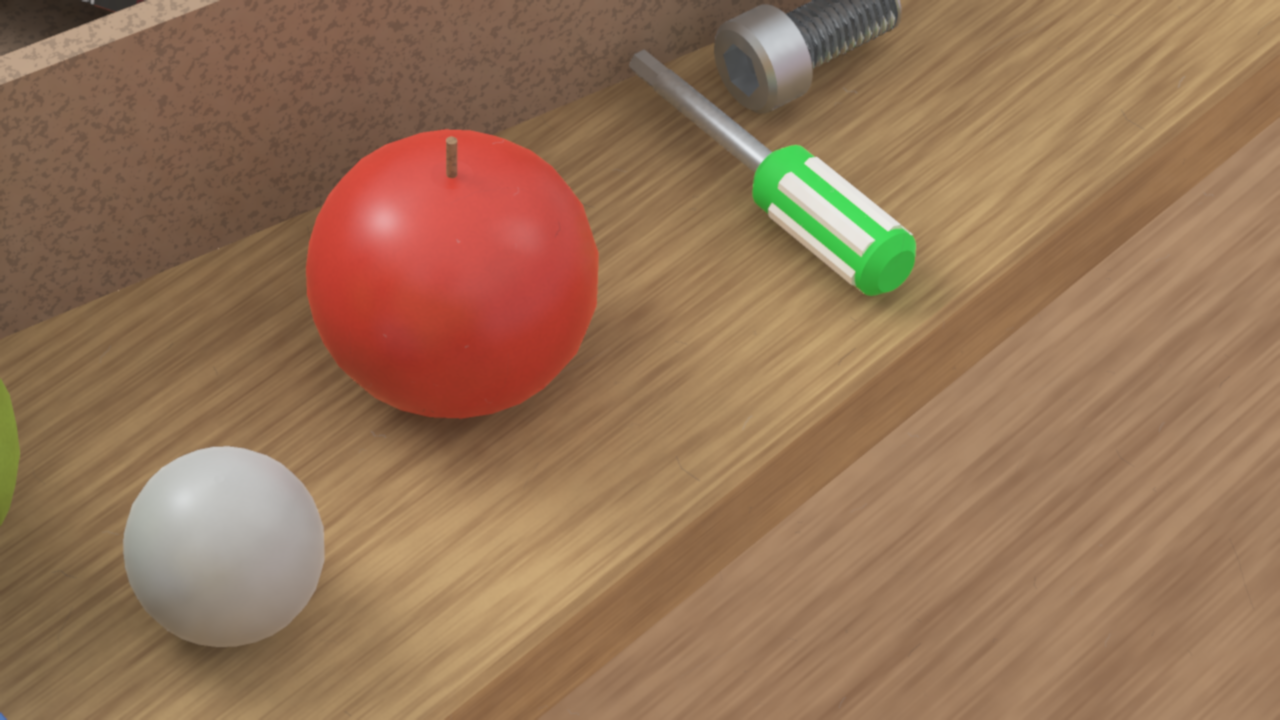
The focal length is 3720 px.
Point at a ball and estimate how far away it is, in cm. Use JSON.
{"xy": [224, 547], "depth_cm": 77.5}
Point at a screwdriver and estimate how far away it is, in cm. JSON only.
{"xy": [801, 193], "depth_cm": 88.5}
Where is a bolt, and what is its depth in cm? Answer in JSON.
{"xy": [793, 46], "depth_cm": 91.6}
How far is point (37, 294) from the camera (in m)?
0.866
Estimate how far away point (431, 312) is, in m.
0.812
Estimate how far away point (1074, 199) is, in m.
0.912
